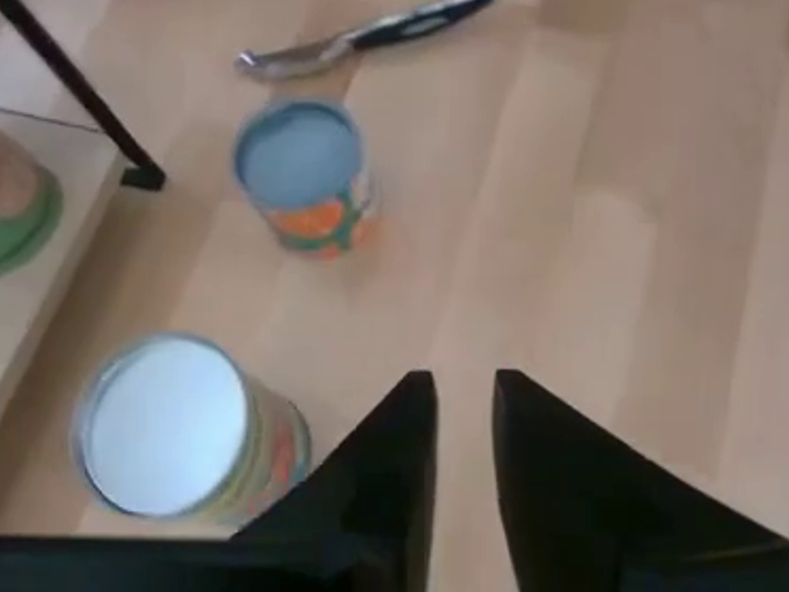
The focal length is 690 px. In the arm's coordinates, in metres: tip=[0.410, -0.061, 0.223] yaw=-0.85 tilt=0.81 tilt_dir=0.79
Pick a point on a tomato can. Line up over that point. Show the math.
Tomato can: pixel (164, 427)
Spot straight below the gripper: (462, 540)
Offset right in the image ≈ -0.105 m
Offset up in the image ≈ 0.030 m
Image right, in the arm's axes = (cos(yaw), sin(yaw)) = (cos(-0.85), sin(-0.85)) = (0.660, -0.751)
Image up, in the arm's axes = (-sin(yaw), cos(yaw)) = (0.751, 0.660)
Move = offset right * image right + offset up * image up = -0.105 * (0.660, -0.751) + 0.030 * (0.751, 0.660) = (-0.047, 0.099) m
New position = tip + move = (0.410, -0.061) + (-0.047, 0.099) = (0.363, 0.038) m
Length of the move = sqrt((-0.047)^2 + 0.099^2) = 0.110 m
Lined up to begin with (within 0.02 m)? 0.110 >= 0.02, so no
